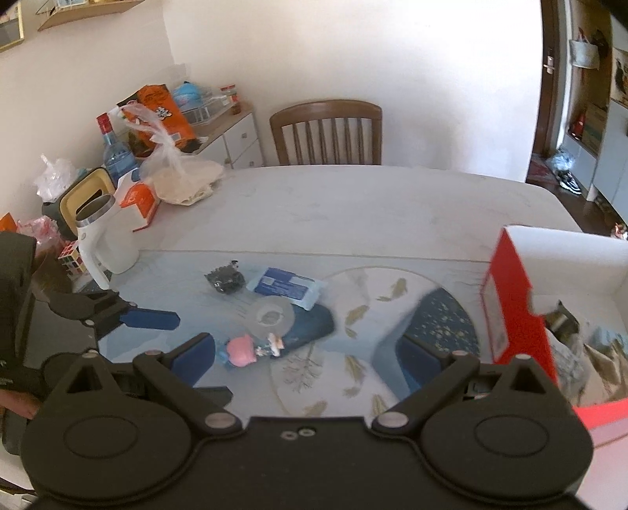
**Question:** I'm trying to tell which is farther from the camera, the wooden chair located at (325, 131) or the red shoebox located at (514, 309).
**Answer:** the wooden chair

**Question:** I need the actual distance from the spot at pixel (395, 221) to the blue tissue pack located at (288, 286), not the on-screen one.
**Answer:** 21.2 centimeters

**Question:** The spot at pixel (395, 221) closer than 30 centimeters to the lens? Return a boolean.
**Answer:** false

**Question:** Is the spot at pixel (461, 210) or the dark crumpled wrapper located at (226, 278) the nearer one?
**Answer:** the dark crumpled wrapper located at (226, 278)

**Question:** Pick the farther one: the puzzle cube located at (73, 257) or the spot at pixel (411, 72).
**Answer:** the spot at pixel (411, 72)

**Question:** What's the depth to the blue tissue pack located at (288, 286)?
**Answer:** 36.9 centimeters

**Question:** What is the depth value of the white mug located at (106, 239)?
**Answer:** 40.8 centimeters

